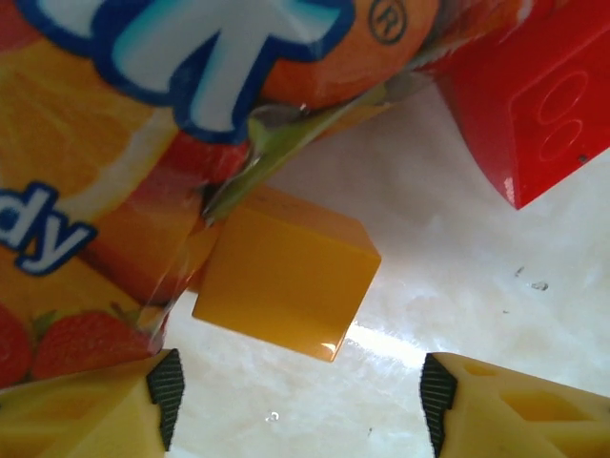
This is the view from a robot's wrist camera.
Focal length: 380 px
If the image is turned a quarter turn clockwise, does the red brick at x=535, y=104 end up lower or higher than the yellow-orange brick at x=280, y=282?

lower

Suppose the picture is mirrored top-to-bottom. Is the red brick at x=535, y=104 then to the right or left of the yellow-orange brick at x=280, y=282?

right

In top-left-origin pixel coordinates, would checking whether the y of the red brick at x=535, y=104 is below the y of the yellow-orange brick at x=280, y=282 numerically return true?

yes

